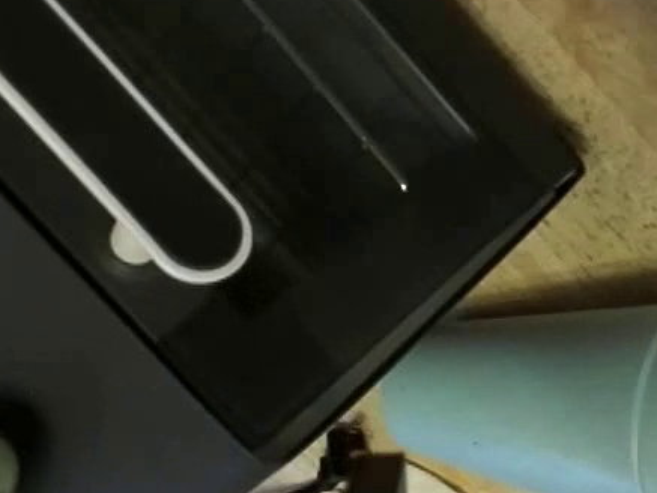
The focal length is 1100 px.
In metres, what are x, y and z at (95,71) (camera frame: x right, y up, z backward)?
(-0.051, 0.039, -0.267)

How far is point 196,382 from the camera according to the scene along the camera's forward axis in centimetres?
28.3

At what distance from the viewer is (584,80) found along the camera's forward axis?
41.3cm

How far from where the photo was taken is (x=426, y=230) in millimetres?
349

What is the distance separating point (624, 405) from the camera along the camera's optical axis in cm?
36.6

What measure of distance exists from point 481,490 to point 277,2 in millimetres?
263

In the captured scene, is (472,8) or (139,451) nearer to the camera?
(139,451)

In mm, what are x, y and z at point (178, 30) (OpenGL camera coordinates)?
(-44, 65, -356)

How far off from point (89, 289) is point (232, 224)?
4.3 centimetres

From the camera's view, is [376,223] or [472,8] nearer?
[376,223]

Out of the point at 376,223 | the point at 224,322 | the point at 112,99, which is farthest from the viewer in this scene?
the point at 376,223

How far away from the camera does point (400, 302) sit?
32.9 centimetres

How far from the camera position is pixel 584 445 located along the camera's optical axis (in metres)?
0.378

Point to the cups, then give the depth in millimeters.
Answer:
(554,420), 388 millimeters

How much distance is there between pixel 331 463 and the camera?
0.553m

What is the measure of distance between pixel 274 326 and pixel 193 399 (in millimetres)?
33

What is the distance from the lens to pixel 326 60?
37.0cm

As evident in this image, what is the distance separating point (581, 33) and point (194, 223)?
0.668 feet
